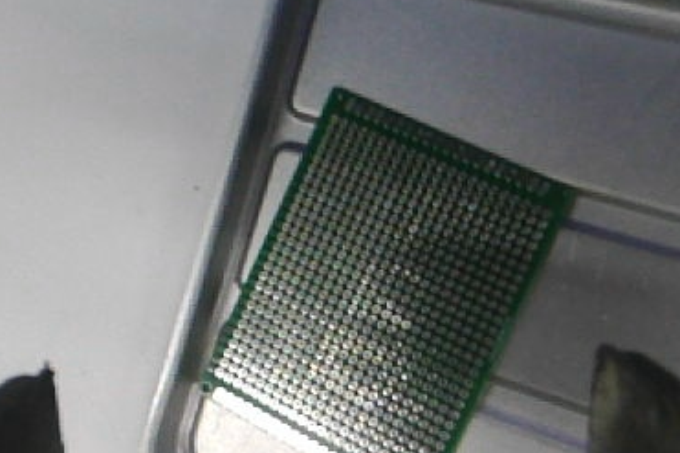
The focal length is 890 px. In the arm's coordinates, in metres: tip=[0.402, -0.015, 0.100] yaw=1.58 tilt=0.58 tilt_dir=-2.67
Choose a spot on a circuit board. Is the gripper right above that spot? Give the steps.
Circuit board: at (363, 334)
Spot straight below the gripper: (425, 385)
Gap right in the picture: about -0.013 m
Gap up in the picture: about 0.011 m
Picture right, in the arm's axes = (cos(yaw), sin(yaw)) = (cos(1.58), sin(1.58)) = (-0.009, 1.000)
Picture up, in the arm's axes = (-sin(yaw), cos(yaw)) = (-1.000, -0.009)
Move = gap right * picture right + gap up * picture up = -0.013 * (-0.009, 1.000) + 0.011 * (-1.000, -0.009) = (-0.011, -0.013) m
Target = tip + move = (0.402, -0.015) + (-0.011, -0.013) = (0.391, -0.028) m
Distance to move = sqrt((-0.011)^2 + (-0.013)^2) = 0.017 m
Lined up (within 0.02 m)? 0.017 < 0.02, so yes
